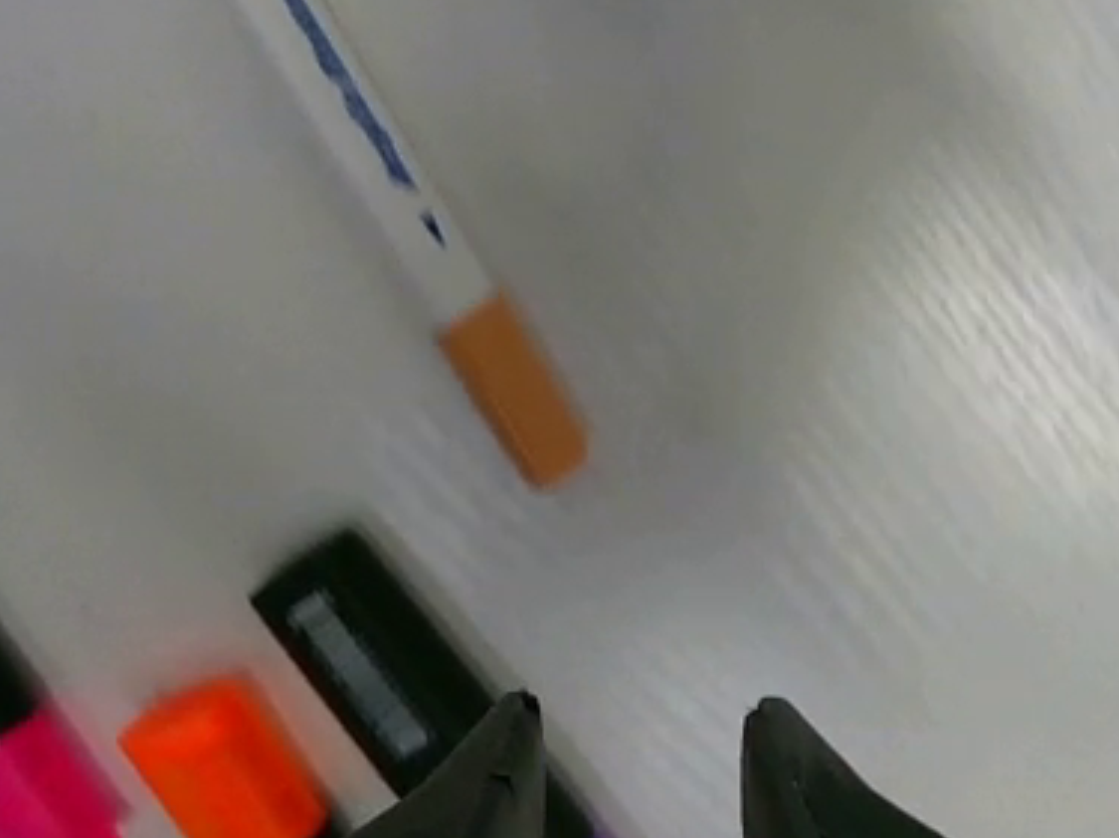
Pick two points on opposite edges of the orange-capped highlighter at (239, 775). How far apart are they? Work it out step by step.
Physical size ≈ 2.5 cm
Edges: (173, 820), (290, 742)
Size in the image = √((290 - 173)² + (820 - 742)²) = 141 px
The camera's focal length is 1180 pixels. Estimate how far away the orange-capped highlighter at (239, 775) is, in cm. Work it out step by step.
Depth = focal length × physical size / size in the image = 1180 × 2.5 / 141 = 20.9 cm
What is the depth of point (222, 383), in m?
0.196
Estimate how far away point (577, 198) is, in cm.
17.9
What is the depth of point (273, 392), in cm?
19.6
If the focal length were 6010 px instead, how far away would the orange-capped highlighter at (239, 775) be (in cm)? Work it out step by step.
Depth = focal length × physical size / size in the image = 6010 × 2.5 / 141 = 106.6 cm
